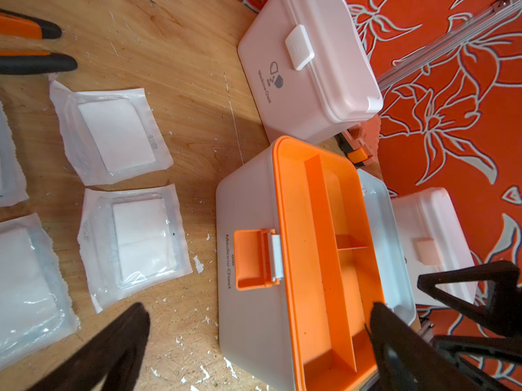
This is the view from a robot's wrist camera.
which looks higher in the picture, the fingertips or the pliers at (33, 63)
The pliers at (33, 63).
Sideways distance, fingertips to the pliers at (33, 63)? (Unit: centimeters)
Left 20.7 centimeters.
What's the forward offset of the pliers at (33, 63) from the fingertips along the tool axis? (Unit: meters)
About 0.165 meters.
